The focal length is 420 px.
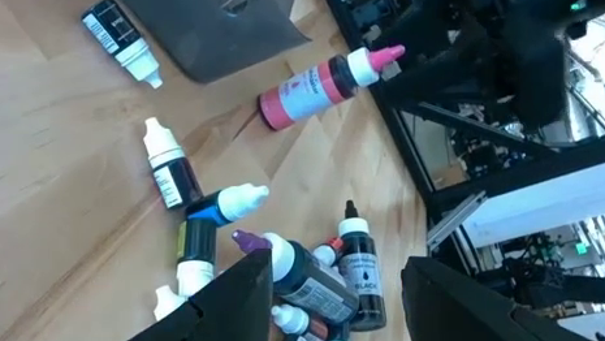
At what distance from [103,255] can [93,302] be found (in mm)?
17

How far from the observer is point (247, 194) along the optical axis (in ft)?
0.59

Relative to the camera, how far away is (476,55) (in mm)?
267

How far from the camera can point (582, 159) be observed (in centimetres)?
57.3

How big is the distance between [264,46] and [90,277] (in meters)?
0.13

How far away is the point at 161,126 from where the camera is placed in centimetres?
18.6

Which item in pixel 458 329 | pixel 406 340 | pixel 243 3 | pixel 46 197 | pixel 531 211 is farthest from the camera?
pixel 531 211

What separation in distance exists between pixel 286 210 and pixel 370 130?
10.88 inches

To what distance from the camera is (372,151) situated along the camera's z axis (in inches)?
19.85

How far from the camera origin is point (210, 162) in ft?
0.73

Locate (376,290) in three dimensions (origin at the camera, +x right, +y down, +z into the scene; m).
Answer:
(0.049, 0.080, 0.277)

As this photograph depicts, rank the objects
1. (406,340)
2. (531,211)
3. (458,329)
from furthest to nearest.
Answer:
1. (531,211)
2. (406,340)
3. (458,329)

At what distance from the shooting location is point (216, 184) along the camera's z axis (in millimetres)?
220

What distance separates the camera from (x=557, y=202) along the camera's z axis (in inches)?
117.15

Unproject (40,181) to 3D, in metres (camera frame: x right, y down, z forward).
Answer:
(-0.087, 0.004, 0.139)

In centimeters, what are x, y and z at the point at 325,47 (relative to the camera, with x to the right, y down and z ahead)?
(2.6, -13.7, 48.0)

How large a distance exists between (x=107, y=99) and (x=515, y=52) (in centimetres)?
22.3

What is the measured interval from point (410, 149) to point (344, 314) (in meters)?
0.42

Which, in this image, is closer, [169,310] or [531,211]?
[169,310]

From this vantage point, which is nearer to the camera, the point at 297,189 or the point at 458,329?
the point at 458,329

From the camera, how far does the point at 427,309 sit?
0.09 metres

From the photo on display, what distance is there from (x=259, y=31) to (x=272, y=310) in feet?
0.45

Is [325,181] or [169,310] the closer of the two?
[169,310]
